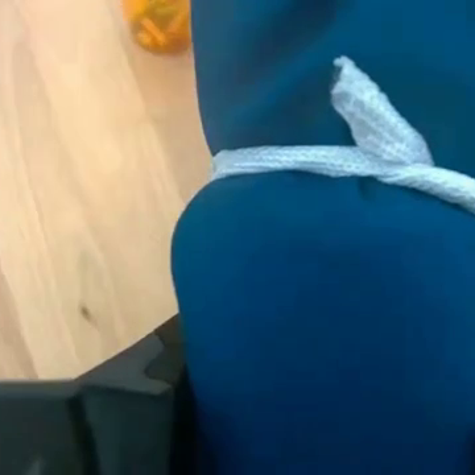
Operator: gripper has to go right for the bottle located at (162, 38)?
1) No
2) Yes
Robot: 1
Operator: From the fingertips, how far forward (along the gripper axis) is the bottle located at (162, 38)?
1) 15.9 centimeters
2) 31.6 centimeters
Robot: 1
